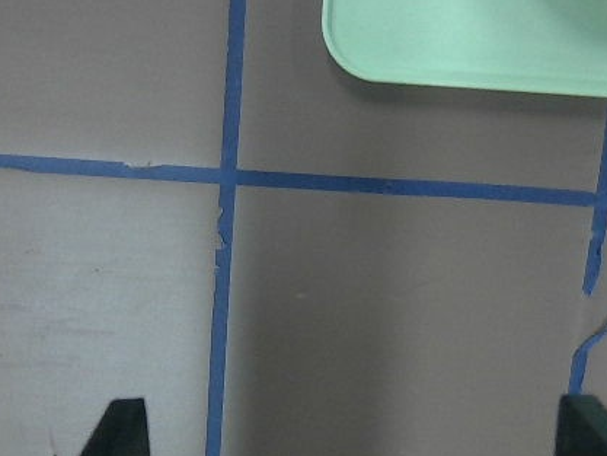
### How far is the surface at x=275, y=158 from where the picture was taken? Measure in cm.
approx. 42.0 centimetres

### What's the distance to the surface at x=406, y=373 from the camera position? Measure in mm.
approx. 444 millimetres

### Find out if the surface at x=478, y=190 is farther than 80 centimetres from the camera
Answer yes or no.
no

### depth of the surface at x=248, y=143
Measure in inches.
approx. 16.5 inches

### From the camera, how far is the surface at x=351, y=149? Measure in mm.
approx. 422 millimetres

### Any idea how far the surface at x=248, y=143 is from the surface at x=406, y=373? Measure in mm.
approx. 181 millimetres

